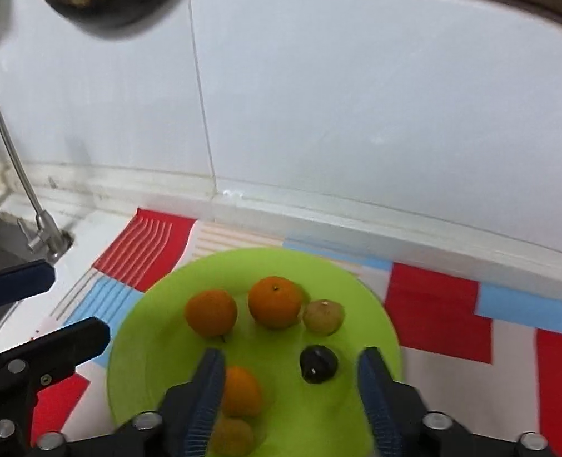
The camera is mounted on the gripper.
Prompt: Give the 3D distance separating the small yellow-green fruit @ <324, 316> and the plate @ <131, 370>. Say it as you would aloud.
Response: Fifteen centimetres.

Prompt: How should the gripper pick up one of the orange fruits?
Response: Close the fingers gently around its sides so that it isn't squashed and doesn't roll away.

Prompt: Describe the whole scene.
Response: A round green plate holding several small round fruits and a shiny black item sits on a patterned cloth. Behind it is a pale wall, and part of a metal faucet shows at the left. Black gripper parts reach in from the bottom and left edges.

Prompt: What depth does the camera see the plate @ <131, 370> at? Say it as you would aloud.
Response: Twenty-two centimetres.

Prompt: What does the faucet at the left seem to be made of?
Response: It seems to be made of shiny metal.

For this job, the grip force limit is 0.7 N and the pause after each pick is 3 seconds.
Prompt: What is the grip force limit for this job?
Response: The grip force limit is 0.7 N.

